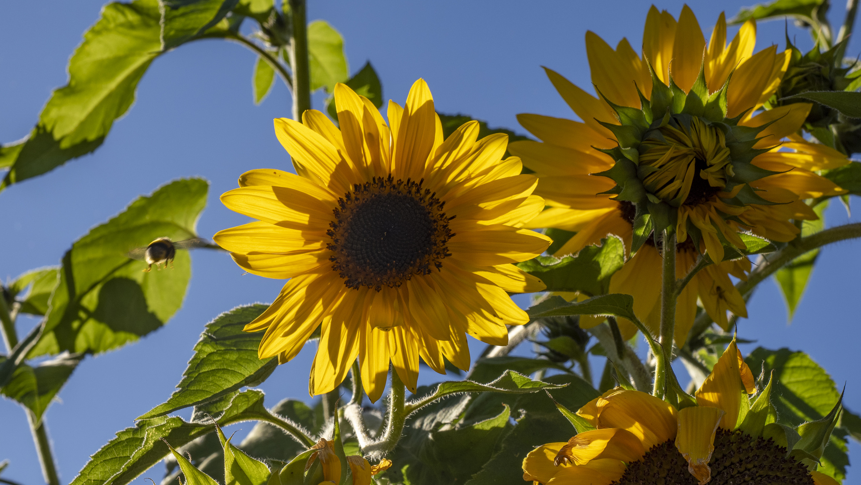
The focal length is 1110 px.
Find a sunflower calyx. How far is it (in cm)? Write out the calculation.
Position in the image: (683, 162)
Edge pixels: (650, 65), (724, 244)
Span in the image = √((724 − 650)² + (244 − 65)²) = 194 px
Physical span ≈ 6.5 cm
Distance = focal length × physical span ÷ span in the image = 1110 × 6.5 ÷ 194 = 37.2 cm
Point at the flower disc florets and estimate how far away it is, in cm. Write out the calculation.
Position in the image: (387, 233)
Edge pixels: (329, 258), (443, 212)
Span in the image = √((443 − 329)² + (258 − 212)²) = 123 px
Physical span ≈ 4.6 cm
Distance = focal length × physical span ÷ span in the image = 1110 × 4.6 ÷ 123 = 41.5 cm
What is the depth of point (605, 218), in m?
0.441
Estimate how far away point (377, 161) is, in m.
0.407
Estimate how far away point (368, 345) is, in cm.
40.1
